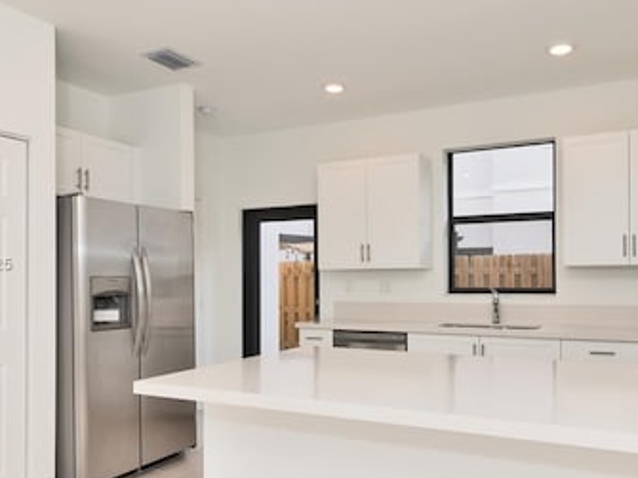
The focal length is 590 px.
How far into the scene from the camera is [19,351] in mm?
3156

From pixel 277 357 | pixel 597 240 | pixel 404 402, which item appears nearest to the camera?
pixel 404 402

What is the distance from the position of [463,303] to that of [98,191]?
107 inches

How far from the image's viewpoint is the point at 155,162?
4.25 m

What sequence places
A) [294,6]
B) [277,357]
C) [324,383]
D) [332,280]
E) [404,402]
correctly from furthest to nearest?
[332,280], [294,6], [277,357], [324,383], [404,402]

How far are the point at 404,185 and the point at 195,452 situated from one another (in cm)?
244

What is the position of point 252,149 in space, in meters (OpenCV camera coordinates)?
(-0.59, -0.82, 5.58)

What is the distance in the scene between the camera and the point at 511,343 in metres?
3.65

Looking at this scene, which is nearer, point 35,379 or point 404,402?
point 404,402

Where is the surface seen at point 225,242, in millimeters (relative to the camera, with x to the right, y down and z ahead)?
(-863, 47, 5700)

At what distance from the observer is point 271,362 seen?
7.20 ft

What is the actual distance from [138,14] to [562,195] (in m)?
2.78

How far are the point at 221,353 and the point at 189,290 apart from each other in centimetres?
178

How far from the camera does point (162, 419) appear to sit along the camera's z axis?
381cm

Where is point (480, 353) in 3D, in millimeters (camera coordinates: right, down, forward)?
(1072, 755, 3734)

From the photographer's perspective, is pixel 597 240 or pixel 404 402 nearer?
pixel 404 402

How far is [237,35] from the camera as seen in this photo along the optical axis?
335cm

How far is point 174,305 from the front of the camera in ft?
12.8

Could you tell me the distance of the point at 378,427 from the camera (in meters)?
1.81

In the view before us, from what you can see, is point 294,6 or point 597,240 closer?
point 294,6

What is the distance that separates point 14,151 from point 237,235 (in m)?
2.63

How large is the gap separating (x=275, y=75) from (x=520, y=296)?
92.9 inches

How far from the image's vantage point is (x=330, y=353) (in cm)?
243
